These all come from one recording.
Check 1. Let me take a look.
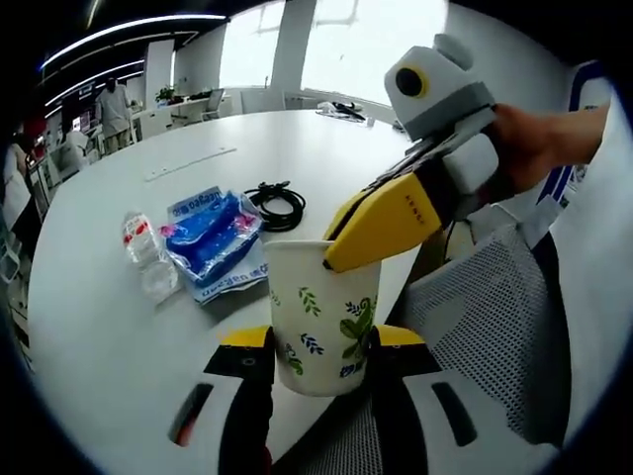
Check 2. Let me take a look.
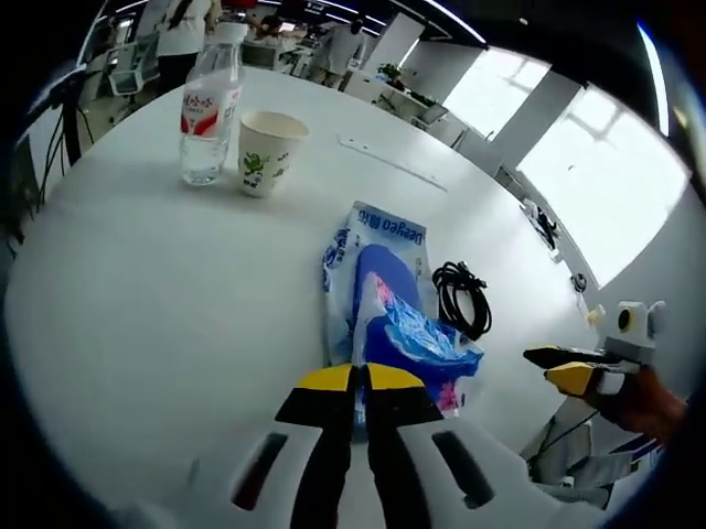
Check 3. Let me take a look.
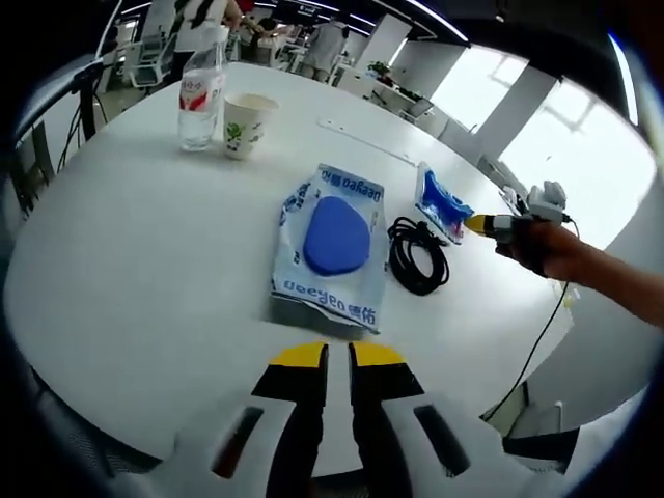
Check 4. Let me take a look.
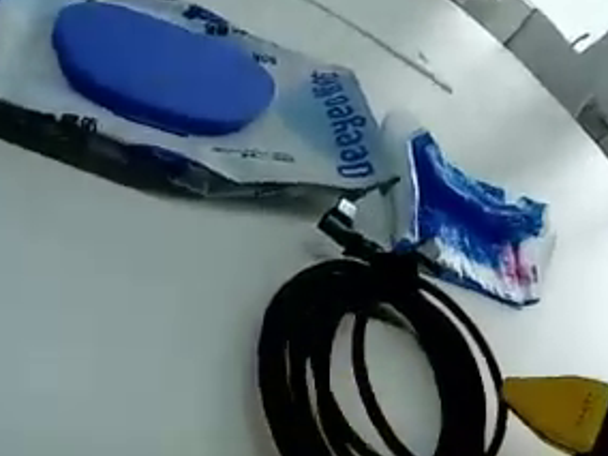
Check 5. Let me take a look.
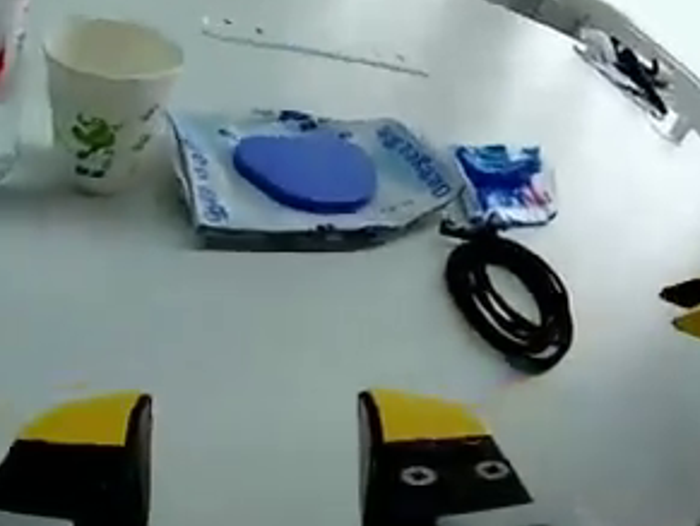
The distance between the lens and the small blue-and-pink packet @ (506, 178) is 0.45 metres.
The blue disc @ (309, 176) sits 0.33 metres from the camera.
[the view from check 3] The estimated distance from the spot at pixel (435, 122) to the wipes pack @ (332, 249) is 3.70 metres.
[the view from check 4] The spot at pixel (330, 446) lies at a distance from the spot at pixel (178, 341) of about 0.06 metres.
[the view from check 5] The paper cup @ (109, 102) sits 0.21 metres from the camera.
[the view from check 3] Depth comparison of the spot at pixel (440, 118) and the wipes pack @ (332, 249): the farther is the spot at pixel (440, 118).
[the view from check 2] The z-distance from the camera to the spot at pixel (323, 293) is 0.21 metres.
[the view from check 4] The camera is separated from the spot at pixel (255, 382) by 0.14 metres.
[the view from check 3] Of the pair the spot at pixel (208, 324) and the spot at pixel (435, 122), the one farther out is the spot at pixel (435, 122).
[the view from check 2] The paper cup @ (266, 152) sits 0.19 metres from the camera.
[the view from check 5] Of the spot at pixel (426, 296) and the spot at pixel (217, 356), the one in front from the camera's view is the spot at pixel (217, 356).
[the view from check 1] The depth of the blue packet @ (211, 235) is 0.24 metres.
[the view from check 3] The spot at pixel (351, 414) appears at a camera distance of 0.14 metres.
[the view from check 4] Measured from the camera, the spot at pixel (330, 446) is 0.13 metres away.
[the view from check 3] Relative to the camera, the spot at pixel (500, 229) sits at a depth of 0.27 metres.
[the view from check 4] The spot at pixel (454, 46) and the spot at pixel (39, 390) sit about 0.64 metres from each other.
